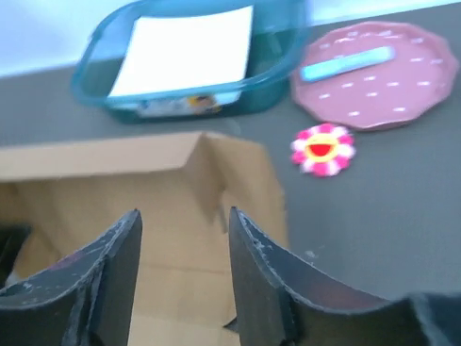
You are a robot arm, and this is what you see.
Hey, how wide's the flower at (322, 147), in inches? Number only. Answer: 2.8
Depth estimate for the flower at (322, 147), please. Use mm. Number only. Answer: 446
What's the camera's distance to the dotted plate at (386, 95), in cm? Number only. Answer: 47.0
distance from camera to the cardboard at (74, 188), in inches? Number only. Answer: 15.9
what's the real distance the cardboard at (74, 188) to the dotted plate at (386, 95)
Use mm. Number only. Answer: 400
